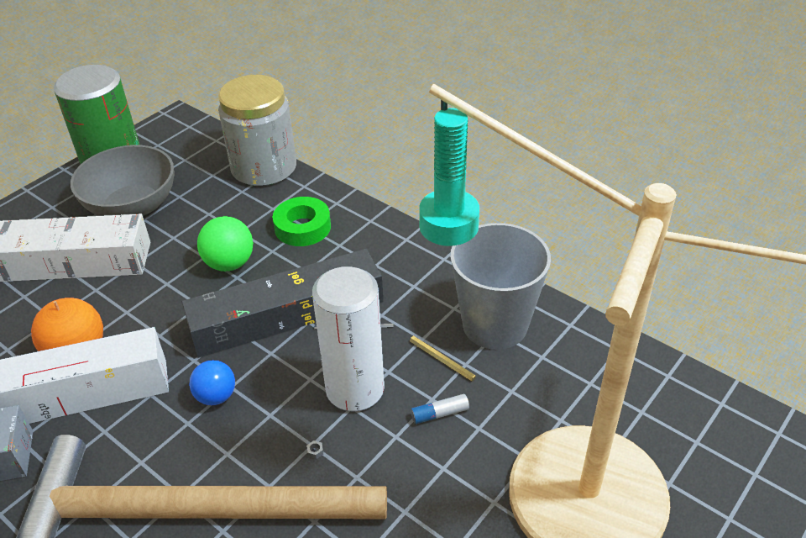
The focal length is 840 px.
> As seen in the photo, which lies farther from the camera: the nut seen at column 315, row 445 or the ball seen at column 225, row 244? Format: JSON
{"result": "ball"}
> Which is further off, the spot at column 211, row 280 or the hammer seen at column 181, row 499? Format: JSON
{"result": "spot at column 211, row 280"}
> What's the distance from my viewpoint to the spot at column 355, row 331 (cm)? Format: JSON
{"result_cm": 67.0}
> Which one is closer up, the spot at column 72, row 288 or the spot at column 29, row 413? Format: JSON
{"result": "spot at column 29, row 413"}
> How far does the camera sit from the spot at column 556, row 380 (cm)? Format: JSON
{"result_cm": 76.5}
